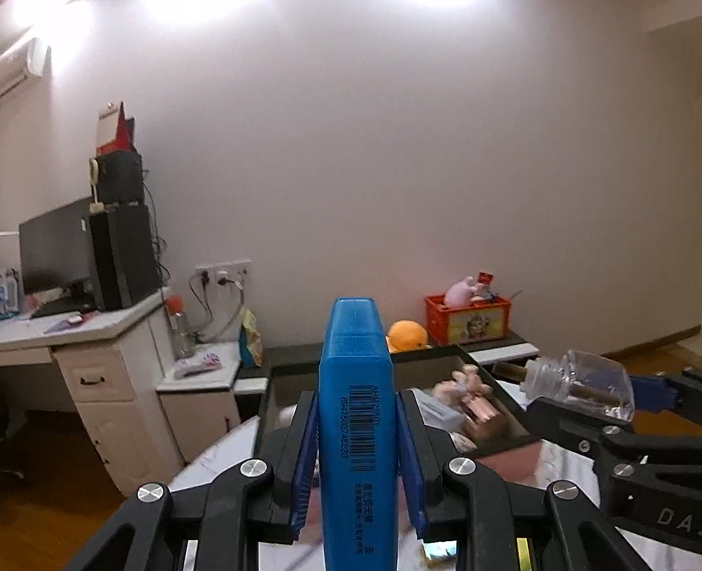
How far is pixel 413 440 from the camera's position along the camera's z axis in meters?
0.084

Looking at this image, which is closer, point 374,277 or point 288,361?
point 288,361

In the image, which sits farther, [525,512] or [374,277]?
[374,277]

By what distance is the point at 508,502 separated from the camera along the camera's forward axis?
5.9 centimetres

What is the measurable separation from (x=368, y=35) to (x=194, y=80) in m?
0.778

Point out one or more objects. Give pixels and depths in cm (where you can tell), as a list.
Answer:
- blue plastic case (359,431): 10.0 cm
- glass bottle (577,383)

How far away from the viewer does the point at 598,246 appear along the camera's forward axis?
1574 mm

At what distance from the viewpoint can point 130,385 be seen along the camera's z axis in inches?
35.39

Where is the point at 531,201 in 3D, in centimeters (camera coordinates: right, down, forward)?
(86.9, -42.1, 148.1)

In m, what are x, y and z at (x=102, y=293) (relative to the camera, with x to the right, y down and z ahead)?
(-0.886, 0.012, 1.007)

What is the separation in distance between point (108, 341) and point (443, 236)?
134.6cm

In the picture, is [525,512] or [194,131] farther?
[194,131]

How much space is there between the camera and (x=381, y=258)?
145.2 cm

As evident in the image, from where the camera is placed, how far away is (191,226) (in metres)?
1.331

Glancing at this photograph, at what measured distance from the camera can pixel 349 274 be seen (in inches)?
57.06

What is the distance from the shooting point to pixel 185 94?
1.209 metres

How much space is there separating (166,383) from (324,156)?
3.510ft

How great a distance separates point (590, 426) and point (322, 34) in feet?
5.330
